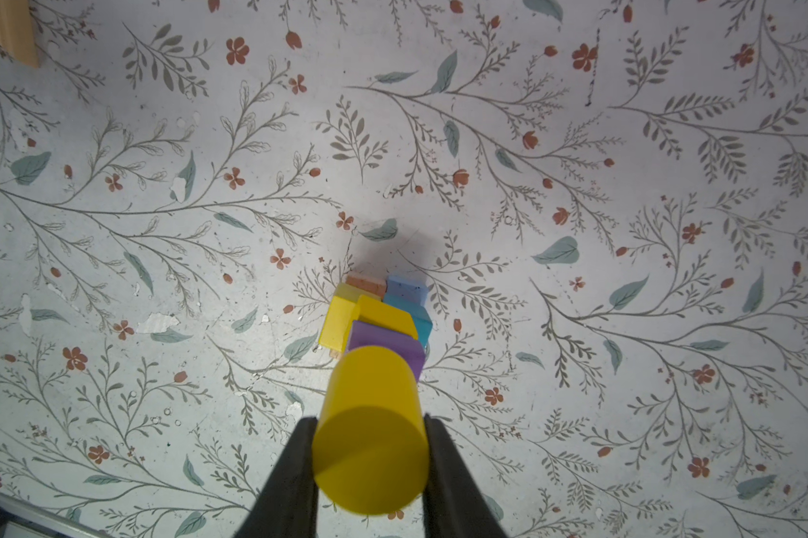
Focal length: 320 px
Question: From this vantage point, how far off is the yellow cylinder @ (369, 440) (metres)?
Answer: 0.078

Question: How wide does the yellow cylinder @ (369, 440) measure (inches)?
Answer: 1.0

